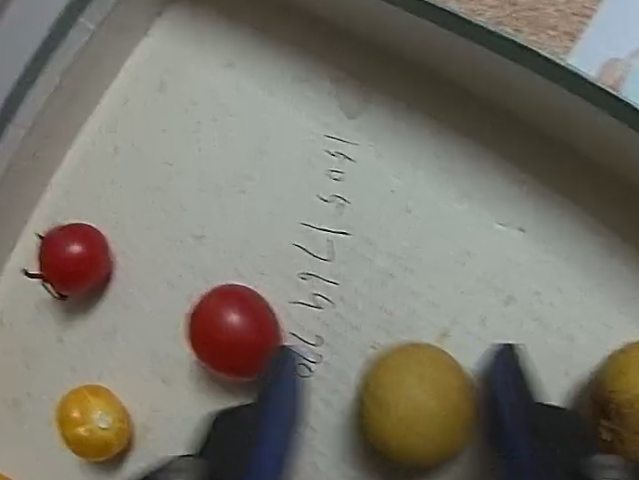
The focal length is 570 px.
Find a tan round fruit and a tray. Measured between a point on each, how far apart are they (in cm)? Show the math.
Tan round fruit: pixel (416, 403), depth ~ 10.9 cm
Tray: pixel (479, 40), depth ~ 11.7 cm
Difference in the image plane ~ 7.6 cm
Depth difference = 11.7 - 10.9 = 0.8 cm
Straight-line distance = sqrt(difference in the image plane**2 + depth difference**2) = sqrt(7.6**2 + 0.8**2) = 7.6 cm
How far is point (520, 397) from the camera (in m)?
0.093
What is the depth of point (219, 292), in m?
0.131
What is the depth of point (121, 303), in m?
0.159
